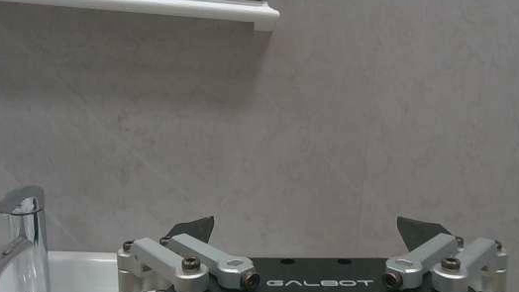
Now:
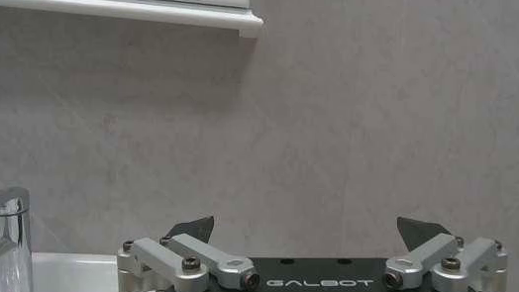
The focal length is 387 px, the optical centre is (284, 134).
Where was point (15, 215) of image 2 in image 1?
[31, 214]
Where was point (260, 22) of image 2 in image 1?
[277, 14]
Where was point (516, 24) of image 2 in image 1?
out of view
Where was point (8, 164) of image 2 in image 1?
[23, 163]
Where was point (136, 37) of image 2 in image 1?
[148, 32]
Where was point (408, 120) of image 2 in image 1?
[428, 114]
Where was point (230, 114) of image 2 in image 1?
[245, 110]
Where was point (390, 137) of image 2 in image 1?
[410, 132]
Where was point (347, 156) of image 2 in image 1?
[365, 152]
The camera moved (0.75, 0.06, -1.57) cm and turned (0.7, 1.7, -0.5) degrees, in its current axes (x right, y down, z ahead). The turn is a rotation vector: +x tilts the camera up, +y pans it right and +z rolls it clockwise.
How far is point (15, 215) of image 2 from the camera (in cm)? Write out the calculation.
Match in image 1: (31, 214)
Lens distortion: small
Without the rotation = (31, 214) rotated by (-0.7, -1.7, 0.5) degrees = (13, 218)
Parallax in y = 218 − 215 = 3 px, too small to triangulate
Depth by eye ≈ 51.1 cm
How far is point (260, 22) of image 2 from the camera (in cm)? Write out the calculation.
Match in image 1: (277, 14)
Lens distortion: small
Without the rotation = (277, 14) rotated by (-0.7, -1.7, 0.5) degrees = (267, 19)
Parallax in x = 267 − 260 = 7 px, too small to triangulate
Depth by eye ≈ 48.8 cm
